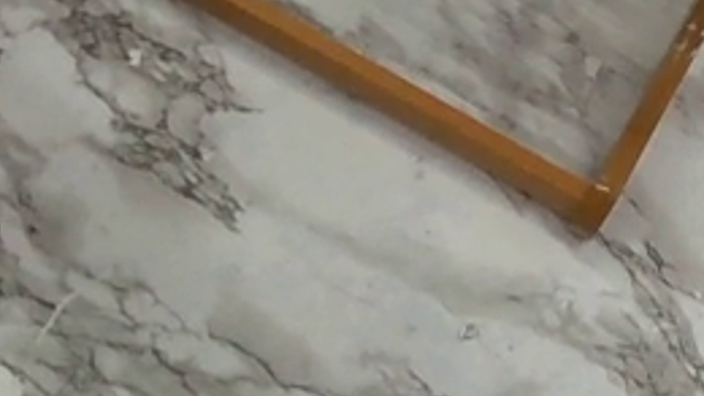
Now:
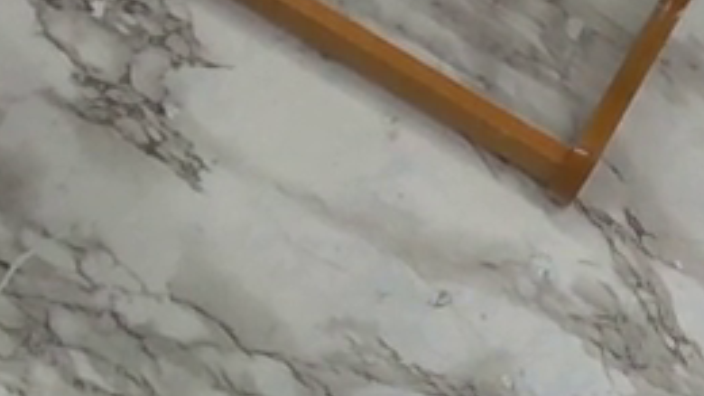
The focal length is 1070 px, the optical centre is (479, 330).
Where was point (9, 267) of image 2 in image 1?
[55, 307]
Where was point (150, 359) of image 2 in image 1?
[191, 394]
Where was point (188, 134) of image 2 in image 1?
[223, 176]
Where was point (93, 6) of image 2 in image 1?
[130, 55]
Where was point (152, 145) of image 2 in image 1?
[189, 187]
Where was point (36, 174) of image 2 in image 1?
[79, 218]
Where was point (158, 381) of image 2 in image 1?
out of view
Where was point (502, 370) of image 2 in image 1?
out of view
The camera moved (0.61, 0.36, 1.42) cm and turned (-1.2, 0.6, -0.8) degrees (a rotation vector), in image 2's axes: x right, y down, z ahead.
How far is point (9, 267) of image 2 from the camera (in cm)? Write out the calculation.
Match in image 1: (55, 307)
Lens distortion: small
With the camera's turn undone = (55, 307) rotated by (1.2, -0.6, 0.8) degrees = (42, 278)
Disparity in x = 42 - 9 = 33 px
Pixels from centre = 42 - 479 = -437 px
Depth = (focal length · move right - pixels from centre · move ahead) / disparity = (1070 · 0.61 - (-437) · 1.42) / 33 = (652.7 - (-620.54)) / 33 = 1273.24 / 33 = 38.6 cm
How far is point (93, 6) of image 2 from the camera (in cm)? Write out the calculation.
Match in image 1: (130, 55)
Lens distortion: small
With the camera's turn undone = (130, 55) rotated by (1.2, -0.6, 0.8) degrees = (120, 25)
Disparity in x = 120 - 93 = 27 px
Pixels from centre = 120 - 479 = -359 px
Depth = (focal length · move right - pixels from centre · move ahead) / disparity = (1070 · 0.61 - (-359) · 1.42) / 27 = (652.7 - (-509.78)) / 27 = 1162.48 / 27 = 43.1 cm
